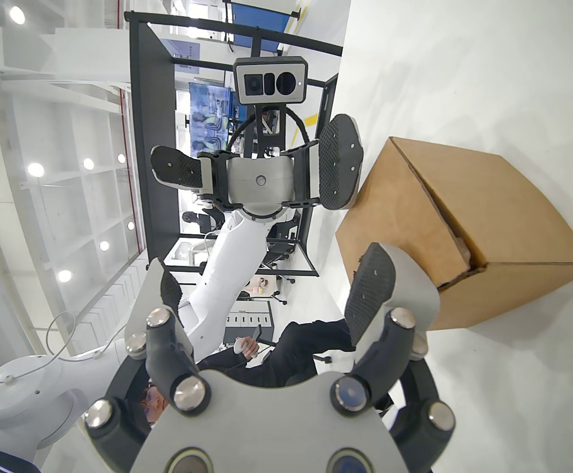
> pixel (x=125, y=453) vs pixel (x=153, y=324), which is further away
pixel (x=153, y=324)
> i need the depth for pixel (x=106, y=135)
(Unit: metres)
3.748 meters
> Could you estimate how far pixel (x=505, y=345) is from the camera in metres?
0.119 meters
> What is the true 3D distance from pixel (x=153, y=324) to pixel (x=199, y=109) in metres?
3.303 meters
